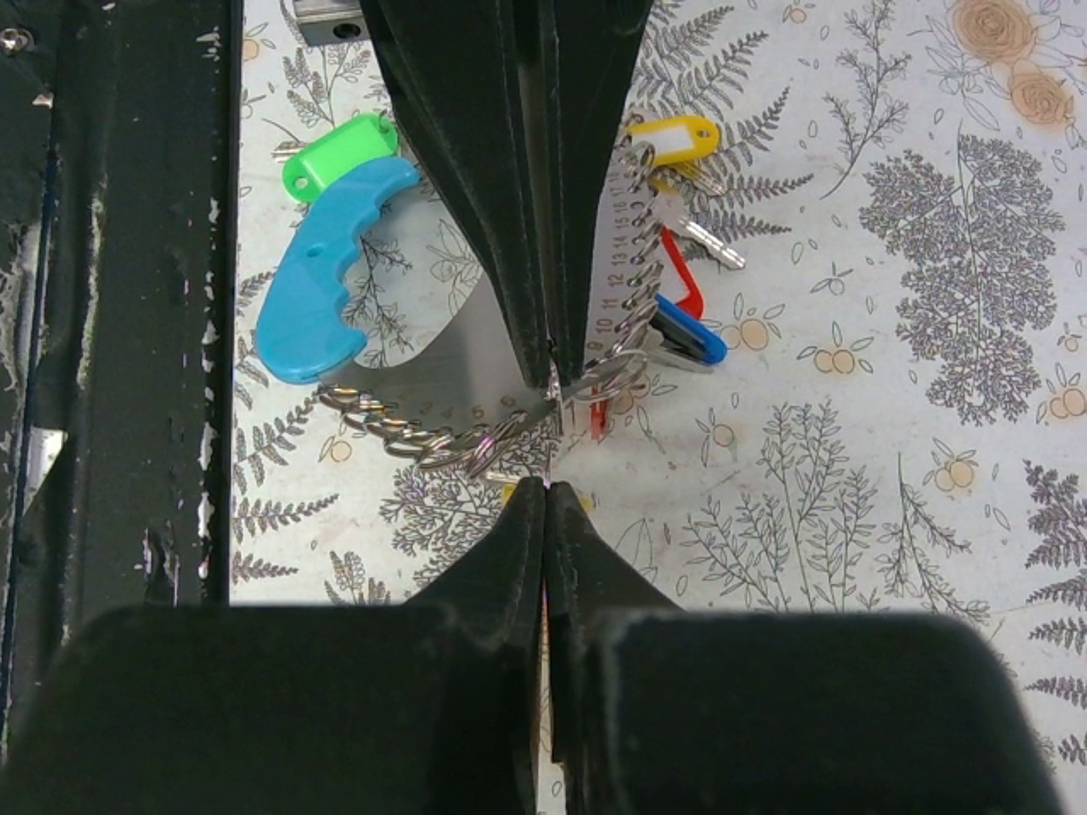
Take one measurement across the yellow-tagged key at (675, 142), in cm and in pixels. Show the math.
Real size ≈ 1.9 cm
Edge pixels: (672, 117), (678, 162)
Apparent size = sqrt((678 - 672)^2 + (162 - 117)^2) = 45 px
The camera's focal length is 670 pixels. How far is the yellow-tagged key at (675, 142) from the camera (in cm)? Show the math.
Distance from the camera = focal length * real size / apparent size = 670 * 1.9 / 45 = 28.3 cm
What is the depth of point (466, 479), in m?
0.237
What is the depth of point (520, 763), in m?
0.064
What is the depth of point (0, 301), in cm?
23.4
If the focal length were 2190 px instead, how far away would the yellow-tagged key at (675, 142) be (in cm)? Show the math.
Distance from the camera = focal length * real size / apparent size = 2190 * 1.9 / 45 = 92.5 cm
